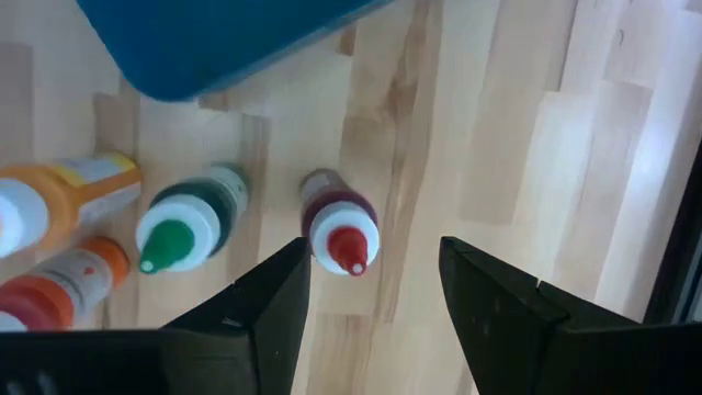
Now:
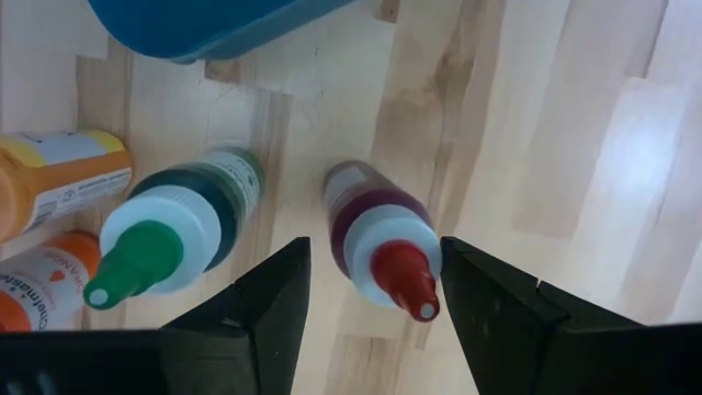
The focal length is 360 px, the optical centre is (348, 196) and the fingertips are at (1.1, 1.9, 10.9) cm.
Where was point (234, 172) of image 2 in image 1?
[227, 183]
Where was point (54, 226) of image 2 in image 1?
[77, 232]
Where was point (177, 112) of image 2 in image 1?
[177, 135]
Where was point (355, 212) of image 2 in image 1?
[318, 208]
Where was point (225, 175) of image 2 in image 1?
[220, 185]
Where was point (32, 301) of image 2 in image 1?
[74, 289]
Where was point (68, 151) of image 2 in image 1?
[99, 172]
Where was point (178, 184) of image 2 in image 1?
[187, 193]
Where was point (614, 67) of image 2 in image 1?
[534, 83]
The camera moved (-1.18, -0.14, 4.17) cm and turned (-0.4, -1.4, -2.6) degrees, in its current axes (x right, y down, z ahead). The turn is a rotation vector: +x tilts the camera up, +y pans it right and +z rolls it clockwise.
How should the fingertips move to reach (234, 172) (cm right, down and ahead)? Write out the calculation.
Same point in image 1: (227, 183)
Lens distortion: small
Corrected for the turn = (227, 183) rotated by (0.4, 1.4, 2.6) degrees = (237, 175)
Parallax in x = 237 - 234 = 3 px, too small to triangulate
Depth ≈ 13.5 cm
Right of the camera = (x - centre x) · depth / focal length = (234 - 348) · 13.5 / 360 = -4.3 cm
Down from the camera = (y - centre y) · depth / focal length = (172 - 196) · 13.5 / 360 = -0.9 cm
From the fingertips = (right, down, depth) - fingertips = (-4.3, -0.9, 13.5) - (1.1, 1.9, 10.9) = (-5.4, -2.8, 2.6) cm
Would the fingertips close on that exact spot? no
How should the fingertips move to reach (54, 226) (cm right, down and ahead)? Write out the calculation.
Same point in image 1: (77, 232)
Lens distortion: small
Corrected for the turn = (77, 232) rotated by (0.4, 1.4, 2.6) degrees = (89, 217)
Parallax in x = 89 - 54 = 35 px
Pixels from centre = 89 - 348 = -259 px
Depth = (focal length · move right - pixels from centre · move ahead) / parallax = (360 · (-1.18) - (-259) · 4.17) / 35 = (-424.8 - (-1080.03)) / 35 = 655.23 / 35 = 18.7 cm
Right of the camera ≈ -15.5 cm
Down from the camera ≈ 1.6 cm
From the fingertips = (right, down, depth) - fingertips = (-15.5, 1.6, 18.7) - (1.1, 1.9, 10.9) = (-16.6, -0.3, 7.8) cm
Would the fingertips close on that exact spot? no
